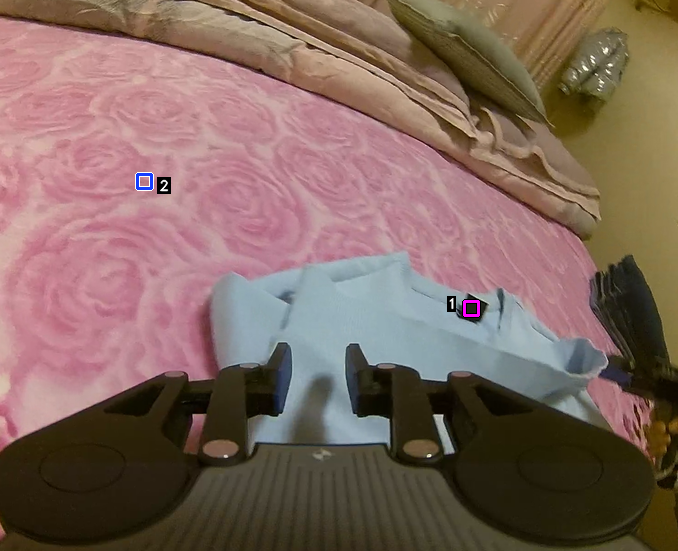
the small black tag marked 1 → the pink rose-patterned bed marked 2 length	33.3 centimetres
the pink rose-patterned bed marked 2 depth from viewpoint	23.7 centimetres
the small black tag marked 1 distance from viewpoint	34.0 centimetres
